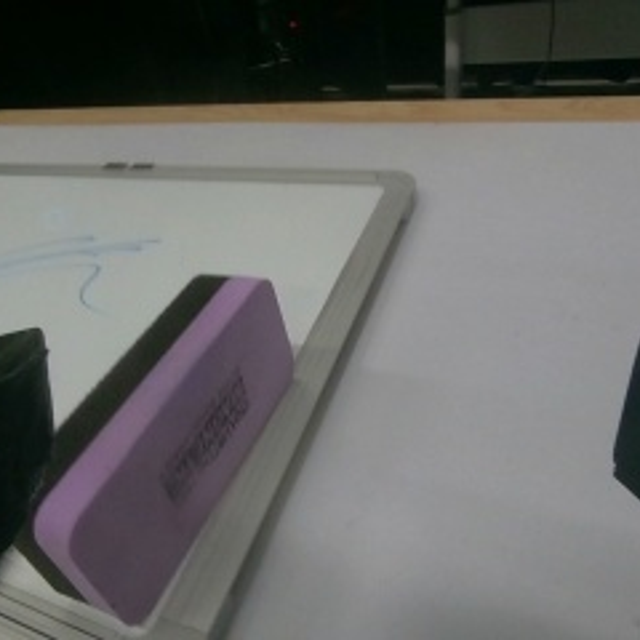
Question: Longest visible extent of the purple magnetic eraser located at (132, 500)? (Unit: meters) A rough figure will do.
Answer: 0.11

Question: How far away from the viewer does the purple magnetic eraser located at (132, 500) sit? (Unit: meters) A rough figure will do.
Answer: 0.16

